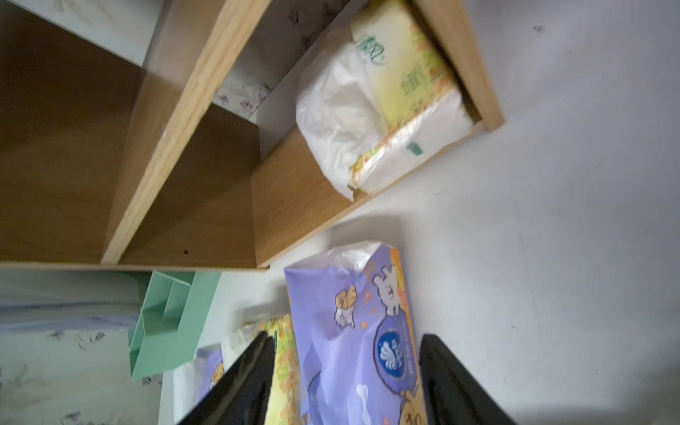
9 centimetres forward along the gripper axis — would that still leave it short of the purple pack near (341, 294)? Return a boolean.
False
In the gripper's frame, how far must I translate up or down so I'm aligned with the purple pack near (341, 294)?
Down: 4.3 centimetres
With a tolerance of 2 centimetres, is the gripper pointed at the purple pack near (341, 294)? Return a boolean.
False
